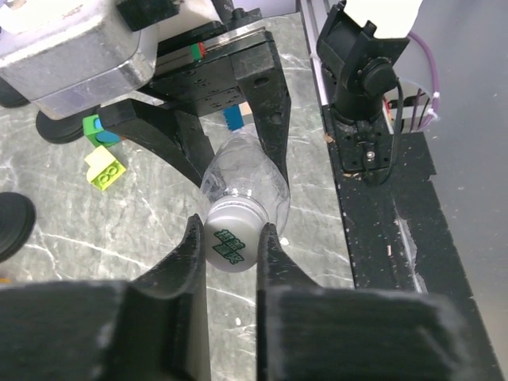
**Question:** If this photo were rotated 180 degrees, which side of the yellow-green block at (x=106, y=168) would the bottle at (x=244, y=186) be on: left or right?
**Answer:** left

**Question:** If I'm facing the camera, should I look to my left or right of the bottle at (x=244, y=186) to find the yellow-green block at (x=106, y=168)?
**Answer:** right

**Question:** If a grayscale depth render shows close things white and distant things black, which would be blacker, the yellow-green block at (x=106, y=168) or the white cap at (x=235, y=222)?
**Answer:** the yellow-green block

**Question:** Would the yellow-green block at (x=106, y=168) take up less of the picture if it were relocated to the white cap at (x=235, y=222)'s position?
**Answer:** no

